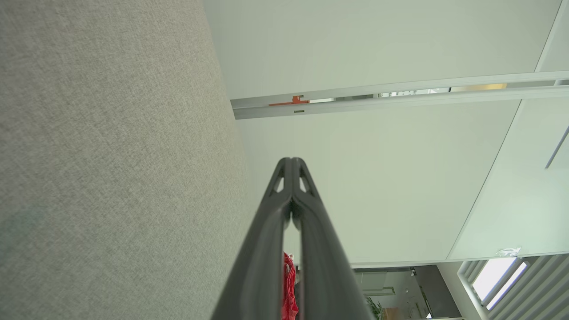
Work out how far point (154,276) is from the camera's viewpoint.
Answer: About 191 millimetres.
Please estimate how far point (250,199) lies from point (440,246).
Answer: About 1053 millimetres.
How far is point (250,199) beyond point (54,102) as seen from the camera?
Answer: About 360 millimetres.
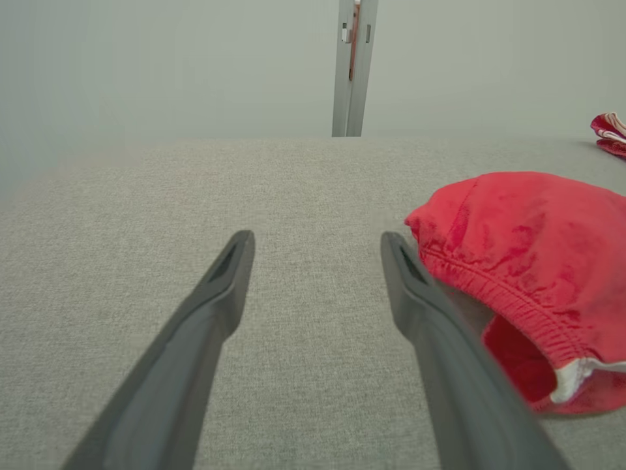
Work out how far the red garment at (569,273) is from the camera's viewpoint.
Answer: About 165 millimetres.
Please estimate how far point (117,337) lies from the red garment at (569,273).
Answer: About 262 millimetres.
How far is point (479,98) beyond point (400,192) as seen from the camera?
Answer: About 442 millimetres.
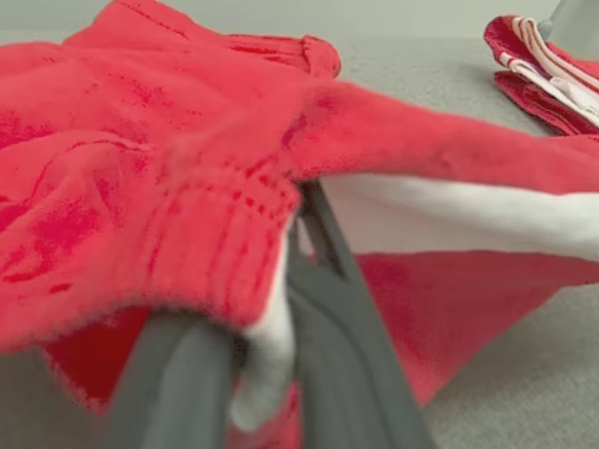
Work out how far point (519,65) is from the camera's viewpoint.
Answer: About 481 millimetres.
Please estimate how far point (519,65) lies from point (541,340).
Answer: About 247 millimetres.
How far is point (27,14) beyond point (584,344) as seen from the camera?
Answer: About 316 millimetres.
